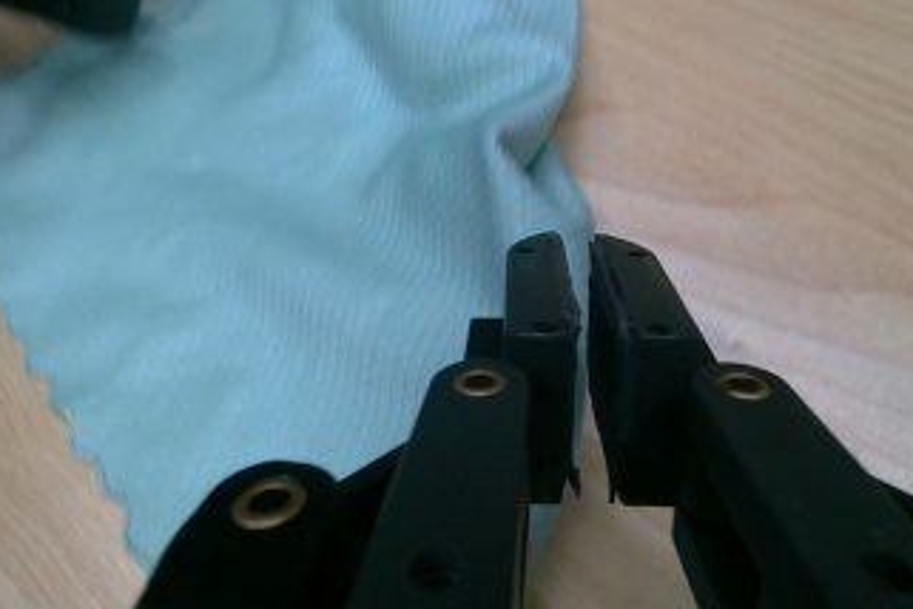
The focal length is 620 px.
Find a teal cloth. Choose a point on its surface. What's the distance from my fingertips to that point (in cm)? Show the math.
Where the fingertips would meet: at (574, 303), depth ~ 11.2 cm
Teal cloth: at (234, 194), depth ~ 16.9 cm
Forward = object depth - fingertip depth = 16.9 - 11.2 = 5.7 cm
Right of the fingertips ~ -8.9 cm
Down from the fingertips ~ -2.6 cm
Total distance = sqrt(forward**2 + right**2 + down**2) = sqrt(5.7**2 + (-8.9)**2 + (-2.6)**2) = 10.9 cm
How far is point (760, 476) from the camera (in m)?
0.056
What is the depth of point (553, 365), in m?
0.078
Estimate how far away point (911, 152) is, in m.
0.157
